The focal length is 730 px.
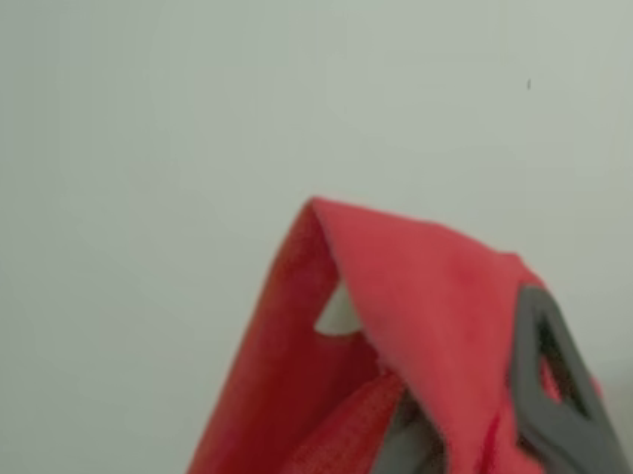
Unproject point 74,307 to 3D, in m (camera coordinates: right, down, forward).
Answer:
(-0.161, 0.049, 0.542)

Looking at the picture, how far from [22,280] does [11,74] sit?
13.4 centimetres

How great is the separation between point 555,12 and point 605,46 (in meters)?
0.066

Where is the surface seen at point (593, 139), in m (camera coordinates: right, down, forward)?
(0.258, -0.093, 0.646)

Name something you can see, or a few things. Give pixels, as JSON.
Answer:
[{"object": "red cloth", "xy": [420, 310]}]

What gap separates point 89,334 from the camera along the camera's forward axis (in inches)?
21.72

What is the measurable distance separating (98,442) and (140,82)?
0.894 ft

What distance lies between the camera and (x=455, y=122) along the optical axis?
0.590 m

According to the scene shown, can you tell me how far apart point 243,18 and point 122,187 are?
5.47 inches

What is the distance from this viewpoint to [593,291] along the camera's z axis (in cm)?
71.9

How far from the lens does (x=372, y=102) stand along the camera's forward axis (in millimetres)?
559

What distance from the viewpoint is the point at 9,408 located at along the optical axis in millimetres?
552

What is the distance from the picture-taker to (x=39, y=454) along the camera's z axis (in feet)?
1.878

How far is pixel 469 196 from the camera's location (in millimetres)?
621

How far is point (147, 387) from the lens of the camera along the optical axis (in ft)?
1.912
